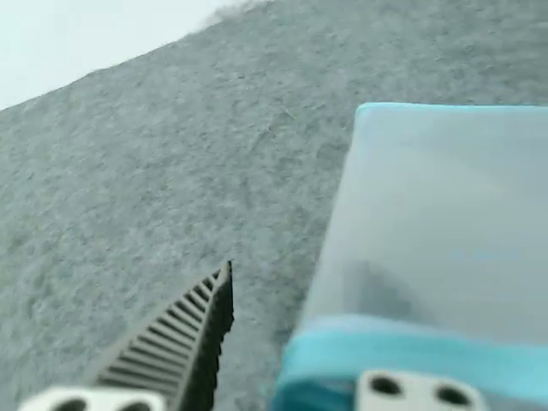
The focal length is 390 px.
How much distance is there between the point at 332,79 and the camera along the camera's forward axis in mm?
269

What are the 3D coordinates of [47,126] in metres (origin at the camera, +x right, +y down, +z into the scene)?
(-0.188, -0.068, 0.324)

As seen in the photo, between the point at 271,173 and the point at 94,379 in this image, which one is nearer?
the point at 94,379

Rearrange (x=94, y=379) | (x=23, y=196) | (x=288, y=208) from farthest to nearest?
(x=23, y=196), (x=288, y=208), (x=94, y=379)

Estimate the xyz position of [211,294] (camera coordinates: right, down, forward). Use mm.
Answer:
(-16, 23, 103)

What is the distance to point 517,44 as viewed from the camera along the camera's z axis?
0.792 feet

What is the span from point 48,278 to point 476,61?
30.1 centimetres

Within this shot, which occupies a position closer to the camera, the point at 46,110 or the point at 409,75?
the point at 409,75

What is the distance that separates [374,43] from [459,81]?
0.232ft

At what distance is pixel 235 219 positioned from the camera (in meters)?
0.23

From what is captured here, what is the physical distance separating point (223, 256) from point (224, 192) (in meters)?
0.04

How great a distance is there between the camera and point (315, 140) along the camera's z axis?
24.3cm

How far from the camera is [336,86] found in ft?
0.87

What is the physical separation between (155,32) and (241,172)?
195 millimetres

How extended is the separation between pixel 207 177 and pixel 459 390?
20.5cm

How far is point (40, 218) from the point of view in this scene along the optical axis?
0.27 m

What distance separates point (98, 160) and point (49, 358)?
0.14 metres

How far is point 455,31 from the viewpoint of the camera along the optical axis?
263mm

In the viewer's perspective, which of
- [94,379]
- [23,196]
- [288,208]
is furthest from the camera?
[23,196]

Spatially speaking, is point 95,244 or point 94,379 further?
point 95,244

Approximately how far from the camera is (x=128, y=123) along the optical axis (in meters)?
0.30

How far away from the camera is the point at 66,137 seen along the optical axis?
310 millimetres

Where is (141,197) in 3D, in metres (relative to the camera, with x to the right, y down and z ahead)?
(-0.088, -0.007, 0.258)
